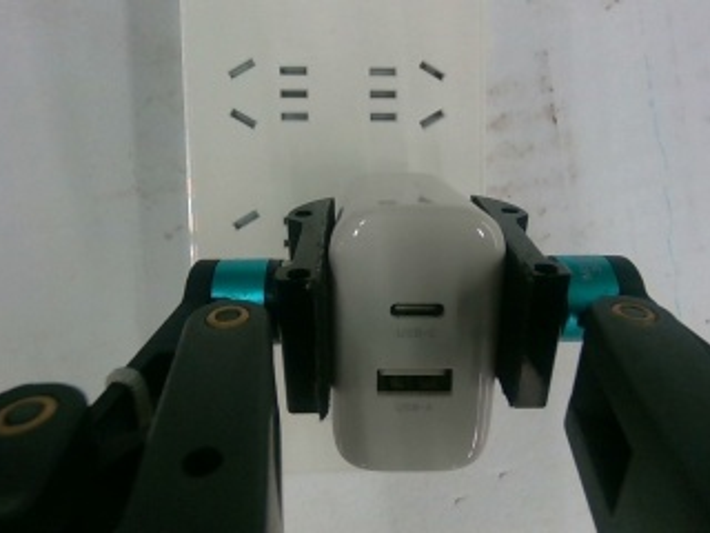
(1) How far away from the viewer does the surface at <227, 132> sit (centimetres)?
Solution: 13.6 cm
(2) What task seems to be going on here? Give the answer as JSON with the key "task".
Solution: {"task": "plugging a USB charger into a power strip or unplugging it"}
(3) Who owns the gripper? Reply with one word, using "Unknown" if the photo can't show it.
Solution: Unknown
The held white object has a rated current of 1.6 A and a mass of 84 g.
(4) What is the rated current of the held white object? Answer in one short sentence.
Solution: Its rated current is 1.6 A.
(5) Given 6 cm, is the surface at <336, 109> nearer the camera than that?
Solution: no
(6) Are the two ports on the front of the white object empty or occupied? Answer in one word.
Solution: Empty
(7) Is the gap between the camera and the white usb charger at <416, 334> smaller than 5 cm?
Solution: no
